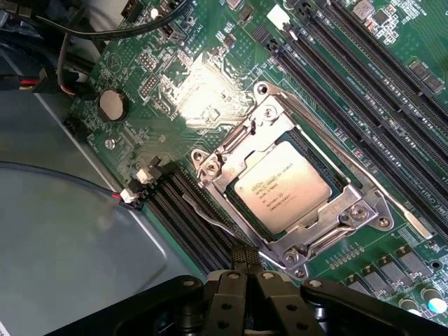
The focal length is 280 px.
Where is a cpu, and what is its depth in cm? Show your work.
Position in the image: (283, 183)
Edge pixels: (253, 213), (311, 165)
Apparent span = √((311 - 253)² + (213 - 165)²) = 75 px
Physical span ≈ 4.1 cm
Distance = focal length × physical span / apparent span = 280 × 4.1 / 75 = 15.3 cm
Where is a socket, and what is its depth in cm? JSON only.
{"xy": [209, 168], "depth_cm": 16.3}
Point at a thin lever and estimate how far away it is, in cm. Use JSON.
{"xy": [412, 222], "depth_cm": 13.4}
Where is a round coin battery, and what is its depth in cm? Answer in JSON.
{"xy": [112, 105], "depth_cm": 18.0}
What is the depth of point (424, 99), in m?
0.120
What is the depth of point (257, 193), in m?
0.153
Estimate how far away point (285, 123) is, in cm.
14.1
